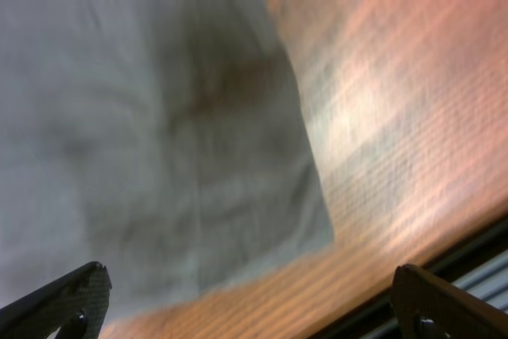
Ignoring sideways offset, the cloth at 133,159 is ahead of the fingertips along the approach axis by 51mm.
Getting the TCP in line with the cloth at 133,159 takes 51mm to the left and 19mm up.
